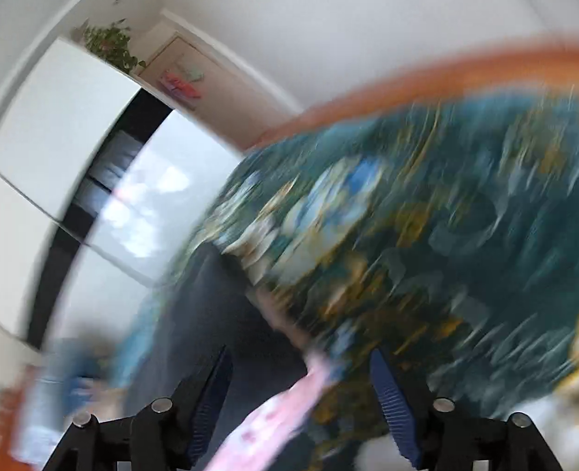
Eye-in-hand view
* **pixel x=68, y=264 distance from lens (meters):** 1.523
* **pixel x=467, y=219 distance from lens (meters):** 0.187
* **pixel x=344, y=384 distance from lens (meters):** 0.183
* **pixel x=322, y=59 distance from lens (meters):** 2.046
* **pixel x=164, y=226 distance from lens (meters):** 1.724
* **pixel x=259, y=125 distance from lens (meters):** 3.246
